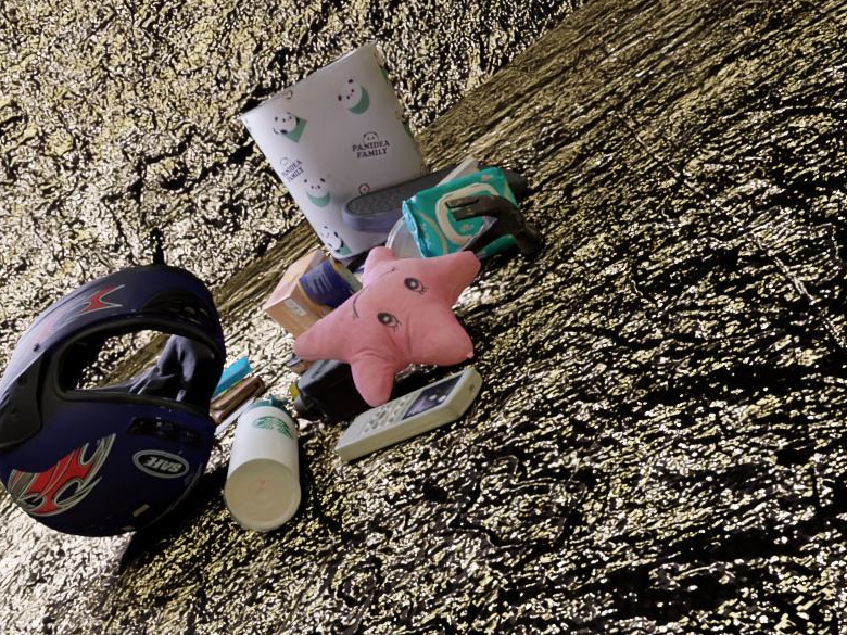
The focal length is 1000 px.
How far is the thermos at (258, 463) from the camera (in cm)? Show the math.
Edge pixels: (267, 394), (267, 532)
True size across the line of sight ≈ 13.3 cm
Size in pixels = 532 − 394 = 138 px
Depth = focal length × true size / size in pixels = 1000 × 13.3 / 138 = 96.4 cm
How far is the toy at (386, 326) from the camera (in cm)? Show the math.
Edge pixels: (293, 345), (473, 345)
True size across the line of sight ≈ 17.6 cm
Size in pixels = 473 − 293 = 180 px
Depth = focal length × true size / size in pixels = 1000 × 17.6 / 180 = 97.8 cm
